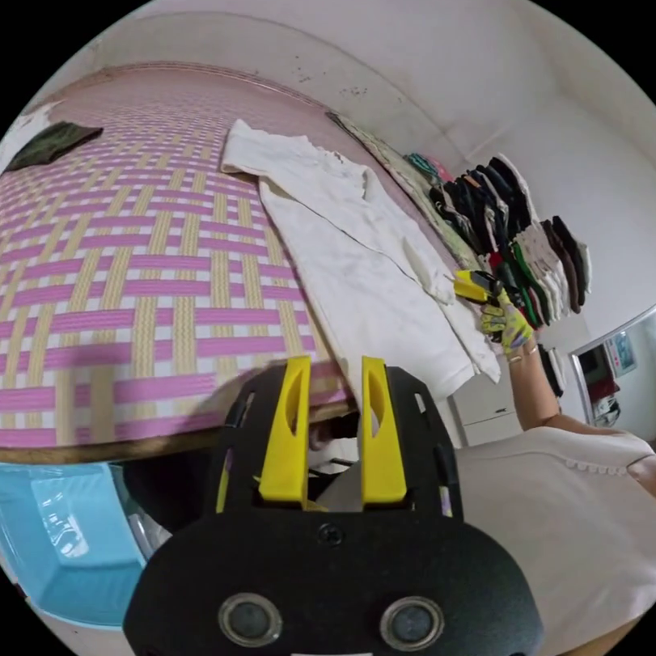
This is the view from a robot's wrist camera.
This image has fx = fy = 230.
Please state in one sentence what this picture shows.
The picture shows a white long-sleeve garment laid out on a woven-patterned surface, with a person and a yellow-and-black gripper beside it.

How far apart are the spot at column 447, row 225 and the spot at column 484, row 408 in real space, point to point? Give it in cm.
around 134.4 centimeters

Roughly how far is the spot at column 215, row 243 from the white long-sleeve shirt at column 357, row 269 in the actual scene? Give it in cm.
around 16.9 centimeters

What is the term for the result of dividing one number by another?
The quotient

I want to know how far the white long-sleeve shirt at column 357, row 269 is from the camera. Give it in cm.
around 28.6 centimeters

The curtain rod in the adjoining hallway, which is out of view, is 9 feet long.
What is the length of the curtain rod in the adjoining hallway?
The curtain rod in the adjoining hallway is 9 feet long.

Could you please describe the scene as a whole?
A wide-angle view shows a bed-like surface with a woven pattern, on which a pale garment has been spread out. A person wearing a patterned glove stands at the right, near a stack of folded clothes. A gripper with two jaws extends into the foreground, and a plastic container sits at the lower left.

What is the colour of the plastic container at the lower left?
Light blue

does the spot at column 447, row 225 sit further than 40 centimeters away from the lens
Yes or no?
yes

